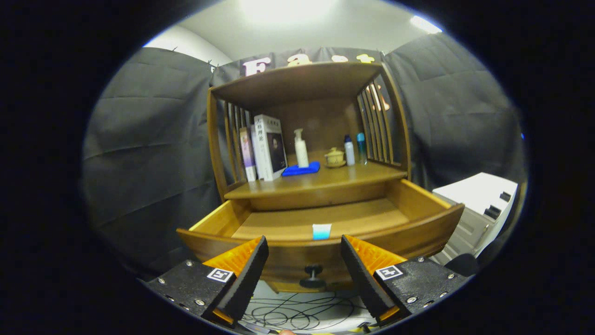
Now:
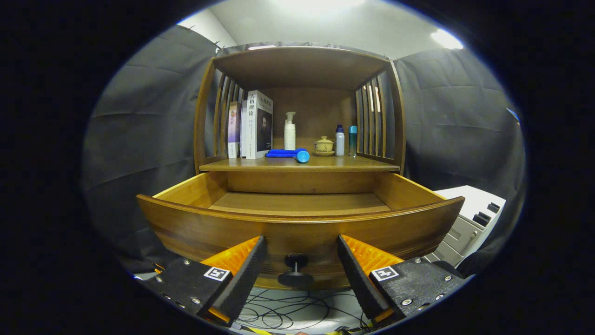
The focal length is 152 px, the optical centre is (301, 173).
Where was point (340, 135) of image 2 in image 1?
[348, 145]
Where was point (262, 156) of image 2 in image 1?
[279, 175]
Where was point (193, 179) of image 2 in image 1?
[220, 208]
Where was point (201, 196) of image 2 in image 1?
[229, 220]
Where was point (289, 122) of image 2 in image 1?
[298, 139]
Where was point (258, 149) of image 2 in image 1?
[274, 170]
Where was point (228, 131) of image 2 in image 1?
[243, 157]
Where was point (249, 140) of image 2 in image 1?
[264, 164]
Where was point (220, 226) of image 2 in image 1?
hidden
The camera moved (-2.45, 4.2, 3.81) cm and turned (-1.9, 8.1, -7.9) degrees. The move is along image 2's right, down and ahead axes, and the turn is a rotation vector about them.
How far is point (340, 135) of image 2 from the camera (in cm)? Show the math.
Same point in image 1: (348, 145)
Lens distortion: too large to triangulate
Depth ≈ 53.7 cm
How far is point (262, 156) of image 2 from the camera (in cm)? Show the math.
Same point in image 1: (279, 175)
Lens distortion: small
Without the rotation = (279, 175) rotated by (1.9, -8.1, 7.9) degrees = (257, 165)
Disparity in y = 165 - 156 = 9 px, too small to triangulate
Depth ≈ 52.4 cm
